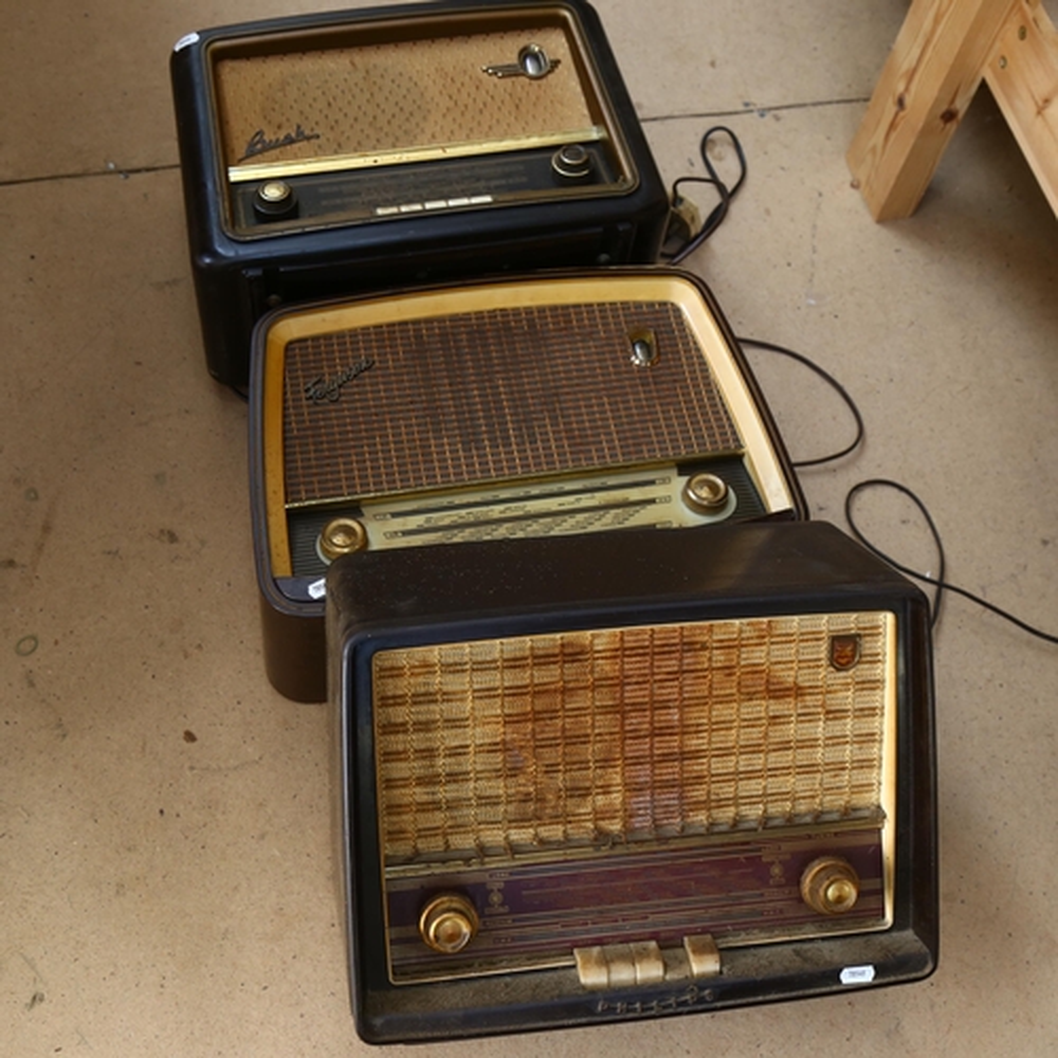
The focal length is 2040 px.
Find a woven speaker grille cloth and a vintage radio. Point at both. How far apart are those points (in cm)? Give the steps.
Woven speaker grille cloth: at (625, 733), depth ~ 122.1 cm
Vintage radio: at (629, 777), depth ~ 123.3 cm
Offset in the image plane ~ 2.8 cm
Depth offset = 123.3 - 122.1 = 1.2 cm
Straight-line distance = sqrt(offset in the image plane**2 + depth offset**2) = sqrt(2.8**2 + 1.2**2) = 3.0 cm
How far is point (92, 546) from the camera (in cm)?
166.2
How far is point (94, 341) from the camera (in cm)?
178.1
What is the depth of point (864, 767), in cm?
125.6
